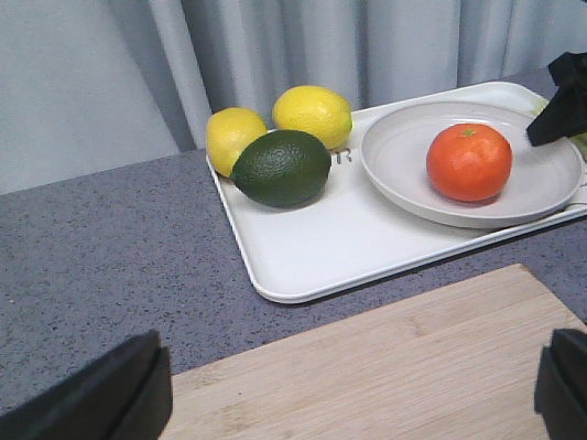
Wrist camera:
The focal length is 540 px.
I'm wondering whether the orange at (x=468, y=159) is less wide than 10 centimeters.

Yes.

Give the depth of the orange at (x=468, y=159) relative to the camera.

About 43.1 centimeters.

I'd like the distance from the camera to the wooden cutting board.

About 29.8 centimeters.

